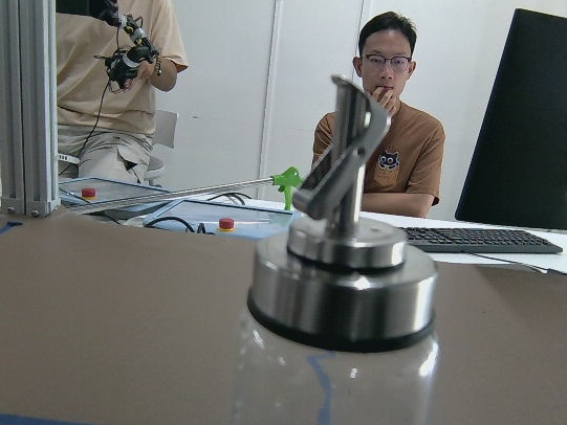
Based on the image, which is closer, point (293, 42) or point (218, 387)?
point (218, 387)

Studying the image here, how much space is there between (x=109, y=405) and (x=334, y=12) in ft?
7.806

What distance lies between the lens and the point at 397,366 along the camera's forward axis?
11.6 cm

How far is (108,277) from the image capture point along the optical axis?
50.4cm

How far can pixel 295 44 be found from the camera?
2431 millimetres

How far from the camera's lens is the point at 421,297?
119 mm

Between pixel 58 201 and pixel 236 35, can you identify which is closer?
pixel 58 201

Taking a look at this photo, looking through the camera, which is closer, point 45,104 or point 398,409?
point 398,409

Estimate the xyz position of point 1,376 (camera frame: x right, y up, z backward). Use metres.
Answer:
(-0.190, -0.111, -0.332)

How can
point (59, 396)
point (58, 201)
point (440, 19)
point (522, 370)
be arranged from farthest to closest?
point (440, 19)
point (58, 201)
point (522, 370)
point (59, 396)

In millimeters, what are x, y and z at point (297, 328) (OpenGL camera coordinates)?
(3, -28, -116)

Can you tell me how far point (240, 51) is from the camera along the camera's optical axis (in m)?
2.450

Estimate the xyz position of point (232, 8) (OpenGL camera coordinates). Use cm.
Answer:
(-24.9, 99.3, -240.5)

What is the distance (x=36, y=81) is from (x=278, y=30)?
196.8 centimetres

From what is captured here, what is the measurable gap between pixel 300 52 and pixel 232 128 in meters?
0.511

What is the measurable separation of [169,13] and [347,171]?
5.933 feet

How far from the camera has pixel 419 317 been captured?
4.70 inches

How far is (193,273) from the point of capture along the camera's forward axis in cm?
53.5

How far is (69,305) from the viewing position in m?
0.439

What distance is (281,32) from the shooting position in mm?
2422

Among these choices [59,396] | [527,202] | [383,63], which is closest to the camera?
[59,396]

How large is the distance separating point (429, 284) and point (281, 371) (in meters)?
0.043

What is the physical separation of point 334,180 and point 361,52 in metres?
1.561
